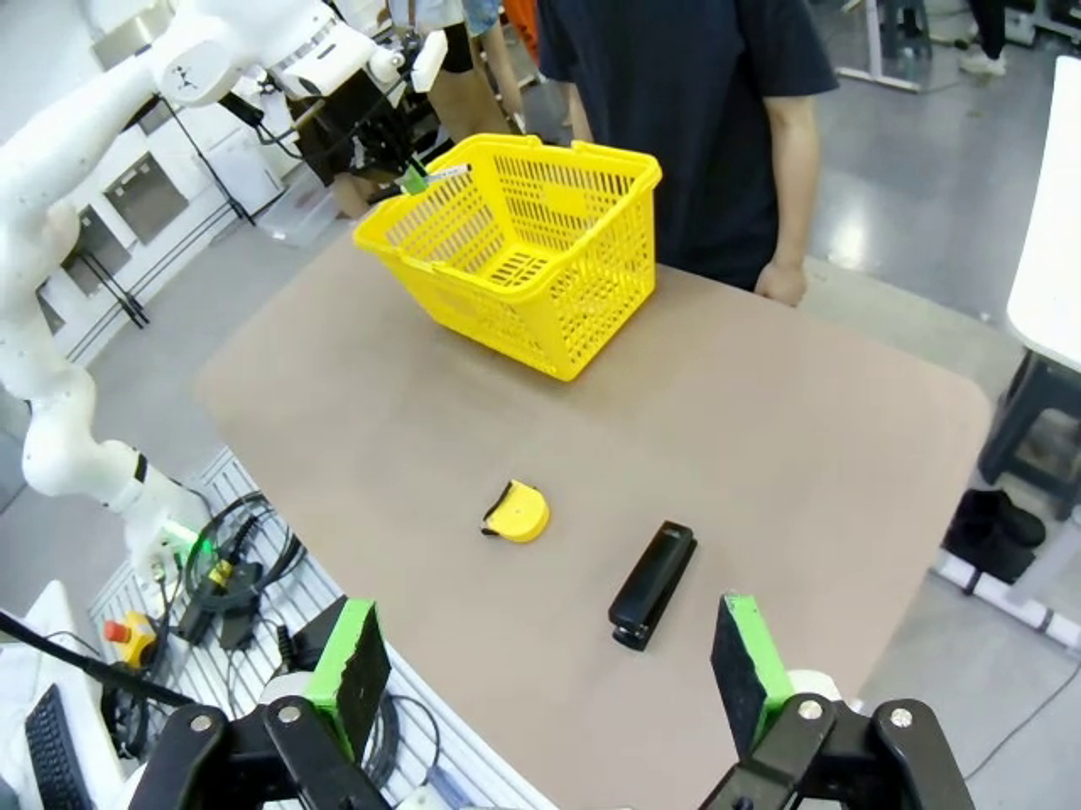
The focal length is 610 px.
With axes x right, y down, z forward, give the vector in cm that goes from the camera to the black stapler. (8.1, 16.7, 50.1)
